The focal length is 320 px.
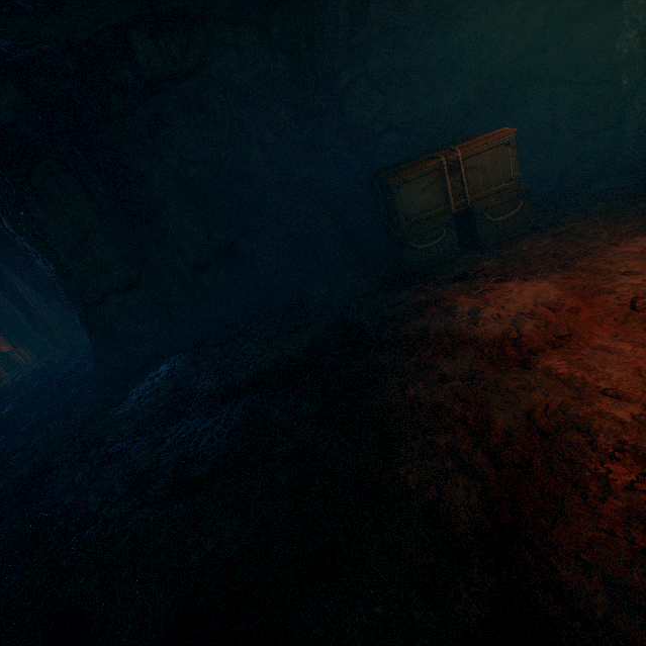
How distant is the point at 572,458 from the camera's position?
2.17 m

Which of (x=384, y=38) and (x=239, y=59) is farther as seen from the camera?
(x=384, y=38)

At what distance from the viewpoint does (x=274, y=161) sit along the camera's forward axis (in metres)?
8.49

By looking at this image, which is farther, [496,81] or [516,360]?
[496,81]

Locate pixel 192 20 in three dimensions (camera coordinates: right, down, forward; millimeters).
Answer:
(-2183, -5056, 5397)

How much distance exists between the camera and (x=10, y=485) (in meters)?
4.64

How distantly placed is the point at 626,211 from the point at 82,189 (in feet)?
29.4

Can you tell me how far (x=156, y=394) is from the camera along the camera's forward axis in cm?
557

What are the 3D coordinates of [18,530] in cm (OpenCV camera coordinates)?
(-359, 244, 381)

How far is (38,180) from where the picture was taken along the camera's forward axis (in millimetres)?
5315

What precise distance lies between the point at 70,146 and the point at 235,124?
10.9 feet

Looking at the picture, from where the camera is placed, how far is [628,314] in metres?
3.21

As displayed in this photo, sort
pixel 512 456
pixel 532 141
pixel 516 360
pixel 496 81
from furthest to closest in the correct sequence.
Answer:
1. pixel 532 141
2. pixel 496 81
3. pixel 516 360
4. pixel 512 456

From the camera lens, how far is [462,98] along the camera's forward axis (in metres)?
7.53

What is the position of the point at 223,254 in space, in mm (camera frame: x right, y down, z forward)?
(-2383, -1653, 7762)

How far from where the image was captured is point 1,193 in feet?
18.3

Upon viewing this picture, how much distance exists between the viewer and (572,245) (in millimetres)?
4767

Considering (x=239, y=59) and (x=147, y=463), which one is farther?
(x=239, y=59)

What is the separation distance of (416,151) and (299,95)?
3335 millimetres

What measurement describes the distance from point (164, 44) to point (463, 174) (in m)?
5.24

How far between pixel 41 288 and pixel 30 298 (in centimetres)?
347

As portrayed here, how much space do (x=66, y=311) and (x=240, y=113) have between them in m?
8.33

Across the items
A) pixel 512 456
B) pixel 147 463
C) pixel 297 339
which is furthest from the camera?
pixel 297 339
